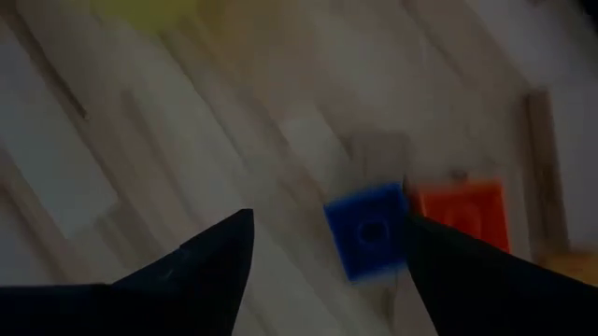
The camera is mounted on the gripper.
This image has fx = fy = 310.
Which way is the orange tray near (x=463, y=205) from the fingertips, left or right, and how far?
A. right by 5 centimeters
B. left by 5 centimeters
A.
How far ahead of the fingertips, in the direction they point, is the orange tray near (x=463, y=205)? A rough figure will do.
1 centimeter
